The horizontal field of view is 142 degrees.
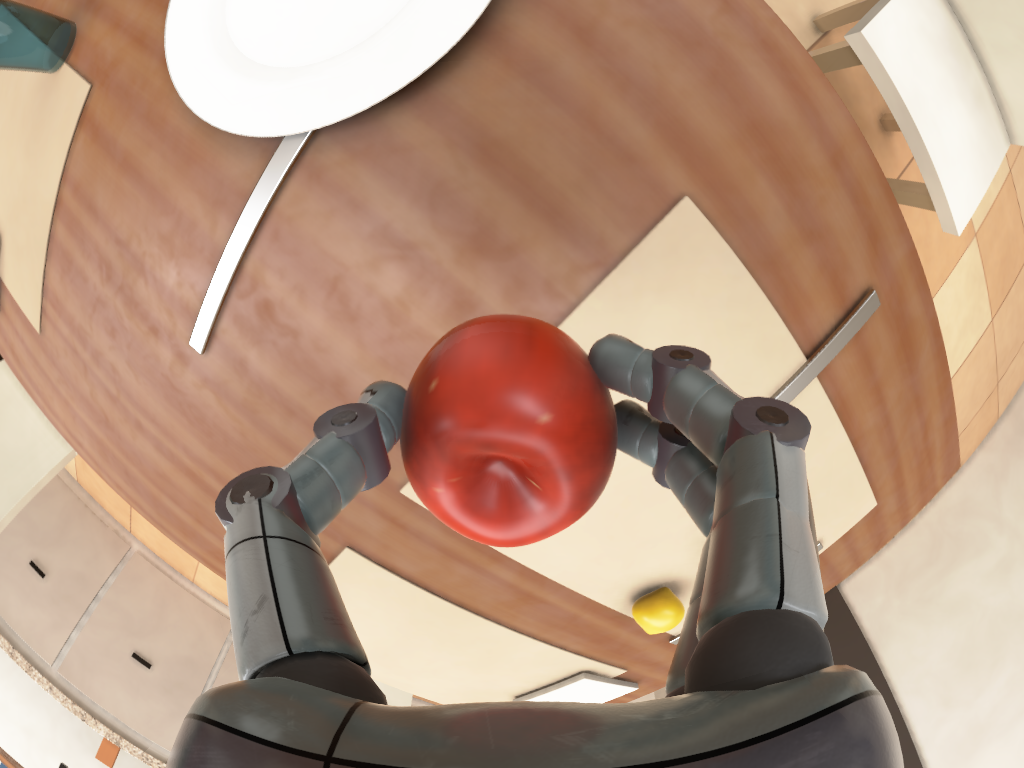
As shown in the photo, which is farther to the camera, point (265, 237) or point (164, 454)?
point (164, 454)

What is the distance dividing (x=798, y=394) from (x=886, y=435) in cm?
17.9

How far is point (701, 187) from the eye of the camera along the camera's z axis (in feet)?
0.752

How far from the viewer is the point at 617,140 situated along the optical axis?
8.62 inches

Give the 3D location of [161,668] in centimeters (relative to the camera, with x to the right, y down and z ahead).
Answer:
(-184.3, 149.6, 123.3)

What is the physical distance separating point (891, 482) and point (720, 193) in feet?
1.416

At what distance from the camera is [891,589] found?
53.81 inches

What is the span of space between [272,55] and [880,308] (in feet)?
1.685

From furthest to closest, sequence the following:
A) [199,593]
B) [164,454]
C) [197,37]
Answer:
[199,593] → [164,454] → [197,37]

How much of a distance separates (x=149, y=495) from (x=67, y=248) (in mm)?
320

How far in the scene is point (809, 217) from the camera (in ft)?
0.757

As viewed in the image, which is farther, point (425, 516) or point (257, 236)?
point (425, 516)

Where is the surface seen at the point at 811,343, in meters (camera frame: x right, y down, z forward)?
(0.244, -0.033, 0.275)

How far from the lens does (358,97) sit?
7.52 inches

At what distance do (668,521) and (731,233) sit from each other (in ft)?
0.841

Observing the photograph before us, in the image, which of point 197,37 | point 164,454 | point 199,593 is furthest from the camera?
point 199,593

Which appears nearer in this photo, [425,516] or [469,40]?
[469,40]

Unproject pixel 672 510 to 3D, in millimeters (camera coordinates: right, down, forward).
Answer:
(147, 116, 347)

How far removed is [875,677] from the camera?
3.632 feet

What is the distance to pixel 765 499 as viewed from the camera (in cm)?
5.1

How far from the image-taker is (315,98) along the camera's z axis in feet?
0.624

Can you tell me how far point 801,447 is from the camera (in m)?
0.065

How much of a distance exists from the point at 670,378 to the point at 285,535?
0.092 m
